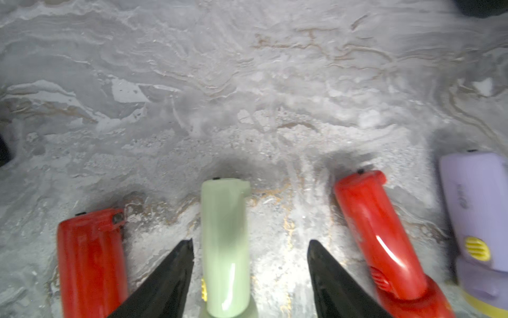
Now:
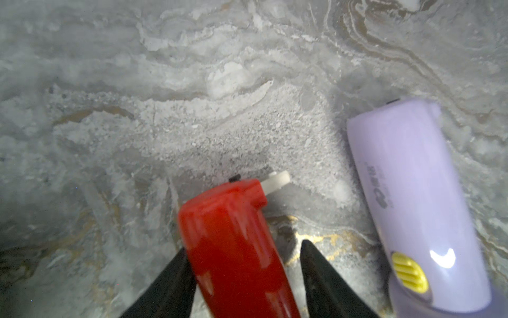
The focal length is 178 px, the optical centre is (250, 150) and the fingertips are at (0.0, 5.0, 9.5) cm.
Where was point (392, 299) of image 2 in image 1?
[458, 272]
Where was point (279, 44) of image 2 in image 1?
[401, 103]
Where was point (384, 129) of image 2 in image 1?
[469, 166]
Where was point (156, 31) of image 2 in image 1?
[335, 86]
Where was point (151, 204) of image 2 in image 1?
[320, 181]
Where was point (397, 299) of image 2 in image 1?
[462, 270]
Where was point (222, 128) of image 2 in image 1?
[363, 146]
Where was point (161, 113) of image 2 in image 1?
[332, 131]
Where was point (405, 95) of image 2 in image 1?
[476, 147]
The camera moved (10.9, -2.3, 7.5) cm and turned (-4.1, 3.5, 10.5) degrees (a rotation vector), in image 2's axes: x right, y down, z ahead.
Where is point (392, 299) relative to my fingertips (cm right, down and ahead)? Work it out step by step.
In image 1: (458, 272)
Lens distortion: small
Corrected for the turn = (458, 272) rotated by (4.1, -3.5, -10.5) degrees = (443, 213)
Parallax in y = 213 − 299 = -86 px
Pixels from centre = 213 − 150 = 63 px
Depth = (focal length × move down − pixels from centre × move ahead) / parallax = (178 × (-2.3) − 63 × 7.5) / (-86) = (-409.4 − 472.5) / (-86) = -881.9 / (-86) = 10.3 cm
Right of the camera ≈ 8.3 cm
Down from the camera ≈ 8.1 cm
Offset = (right, down, depth) − fingertips = (8.3, 8.1, 10.3) − (0.0, 5.0, 9.5) = (8.3, 3.1, 0.8) cm
Would the fingertips close on that exact spot? no
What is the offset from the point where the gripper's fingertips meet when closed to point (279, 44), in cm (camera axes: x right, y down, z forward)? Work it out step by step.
In image 1: (401, 103)
Lens distortion: small
Corrected for the turn = (401, 103) rotated by (4.1, -3.5, -10.5) degrees = (375, 66)
Parallax in x = 375 − 279 = 96 px
Pixels from centre = 375 − 250 = 125 px
Depth = (focal length × move right − pixels from centre × move ahead) / parallax = (178 × 10.9 − 125 × 7.5) / 96 = (1940.2 − 937.5) / 96 = 1002.7 / 96 = 10.4 cm
Right of the camera ≈ 1.7 cm
Down from the camera ≈ -5.8 cm
Offset = (right, down, depth) − fingertips = (1.7, -5.8, 10.4) − (0.0, 5.0, 9.5) = (1.7, -10.8, 0.9) cm
Would the fingertips close on that exact spot? no
